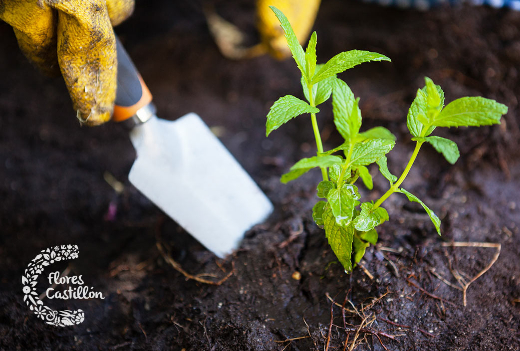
(1) How wide must the gripper open to fit around the mint plant at (363, 145)?
A. 15 cm
B. 30 cm
C. 3 cm
D. 7 cm
Solution: A
(2) Planning a pinch grasp: is the hand trowel at (186, 168) narrower than the 12 cm finger gap?
A. No
B. Yes
Solution: B
(3) In terms of depth, which comes first from the camera: the mint plant at (363, 145) or the black rubber grip at (127, 79)?
A. the mint plant
B. the black rubber grip
Solution: A
